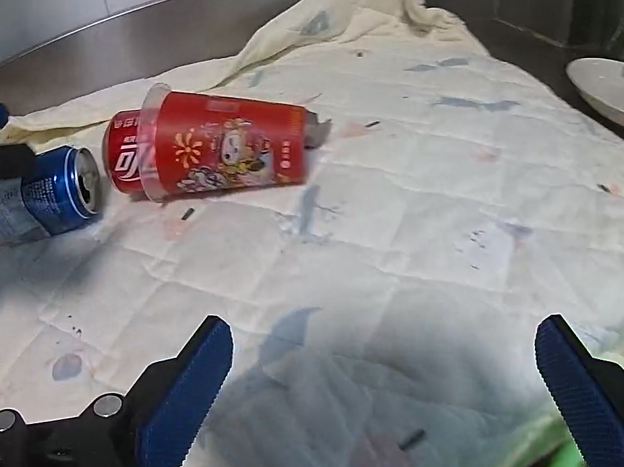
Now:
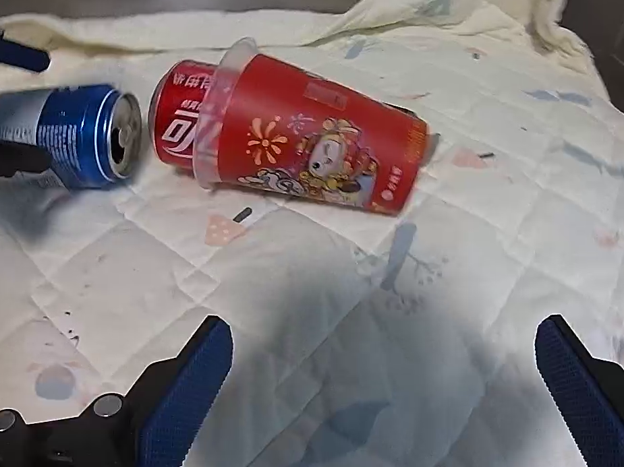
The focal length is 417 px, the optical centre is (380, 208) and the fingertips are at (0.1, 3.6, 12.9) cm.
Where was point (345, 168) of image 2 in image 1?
[248, 152]
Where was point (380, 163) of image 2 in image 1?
[272, 141]
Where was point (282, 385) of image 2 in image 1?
[235, 317]
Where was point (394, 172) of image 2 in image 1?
[284, 145]
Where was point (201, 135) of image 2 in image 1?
[142, 159]
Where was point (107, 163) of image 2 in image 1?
[80, 202]
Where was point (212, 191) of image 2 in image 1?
[162, 204]
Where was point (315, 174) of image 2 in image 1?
[229, 163]
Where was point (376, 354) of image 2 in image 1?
[302, 279]
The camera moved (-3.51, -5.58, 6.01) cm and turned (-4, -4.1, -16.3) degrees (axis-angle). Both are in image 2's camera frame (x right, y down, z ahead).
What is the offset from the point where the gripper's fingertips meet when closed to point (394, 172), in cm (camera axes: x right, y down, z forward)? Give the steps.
Match in image 1: (284, 145)
Lens distortion: small
Without the rotation = (284, 145) rotated by (4, 4.1, 16.3) degrees = (339, 96)
Parallax in y = 96 - 172 = -76 px
Pixels from centre = 96 - 208 = -112 px
Depth = (focal length * move down - pixels from centre * move ahead) / parallax = (417 * (-5.58) - (-112) * 6.01) / (-76) = (-2326.86 - (-673.12)) / (-76) = -1653.74 / (-76) = 21.8 cm
Right of the camera = (x - centre x) * depth / focal length = (394 - 380) * 21.8 / 417 = 0.7 cm
Down from the camera = (y - centre y) * depth / focal length = (172 - 208) * 21.8 / 417 = -1.9 cm
Offset = (right, down, depth) - fingertips = (0.7, -1.9, 21.8) - (0.1, 3.6, 12.9) = (0.6, -5.5, 8.9) cm
Between the fingers? no
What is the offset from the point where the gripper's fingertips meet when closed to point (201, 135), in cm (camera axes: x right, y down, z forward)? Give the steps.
Match in image 1: (142, 159)
Lens distortion: too large to triangulate
Estimated depth: about 19.4 cm
Right of the camera: about -9.0 cm
Down from the camera: about -3.7 cm
Offset = (right, down, depth) - fingertips = (-9.0, -3.7, 19.4) - (0.1, 3.6, 12.9) = (-9.1, -7.3, 6.5) cm
Between the fingers? no
